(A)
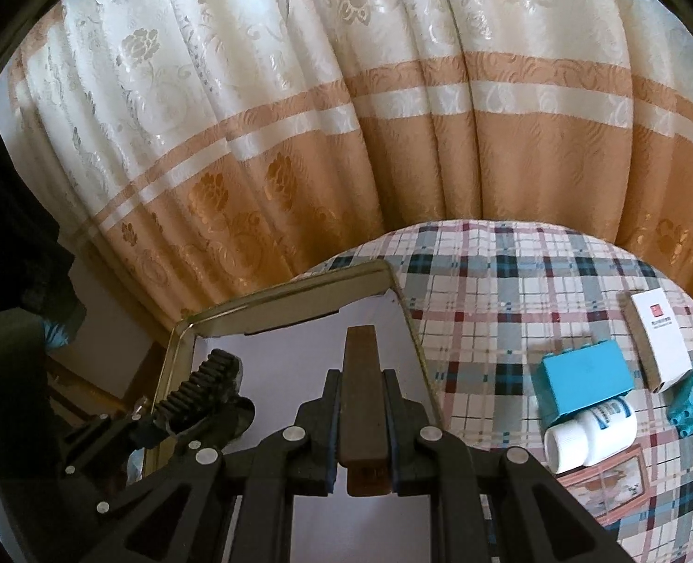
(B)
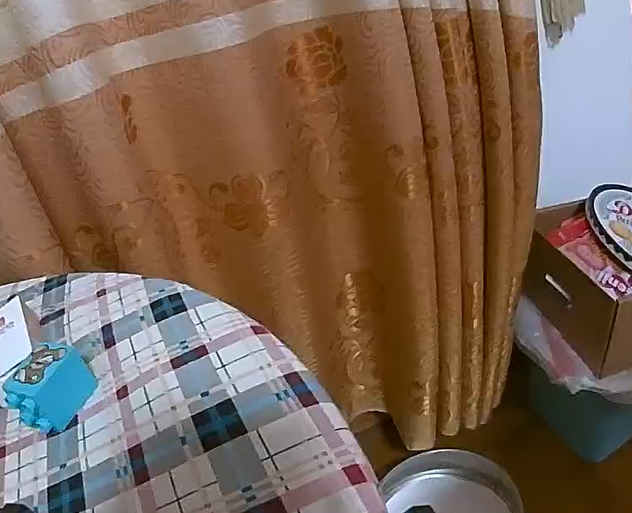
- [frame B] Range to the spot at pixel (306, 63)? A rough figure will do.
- It's roughly 23 inches from the lens.
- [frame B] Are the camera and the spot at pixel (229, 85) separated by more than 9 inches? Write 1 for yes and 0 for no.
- 1
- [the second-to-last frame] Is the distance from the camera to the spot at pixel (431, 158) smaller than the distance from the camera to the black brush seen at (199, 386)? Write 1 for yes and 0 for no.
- 0
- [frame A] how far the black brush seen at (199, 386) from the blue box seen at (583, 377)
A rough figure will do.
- Just about 9 inches.
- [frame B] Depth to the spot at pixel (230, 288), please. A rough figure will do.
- Looks like 26 inches.
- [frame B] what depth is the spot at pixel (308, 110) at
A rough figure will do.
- About 24 inches from the camera.
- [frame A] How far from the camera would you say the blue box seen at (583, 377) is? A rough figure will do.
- Approximately 5 inches.
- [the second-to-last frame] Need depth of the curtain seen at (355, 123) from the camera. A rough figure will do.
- About 12 inches from the camera.
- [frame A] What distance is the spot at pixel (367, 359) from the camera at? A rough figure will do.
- The camera is 5 inches from the spot at pixel (367, 359).
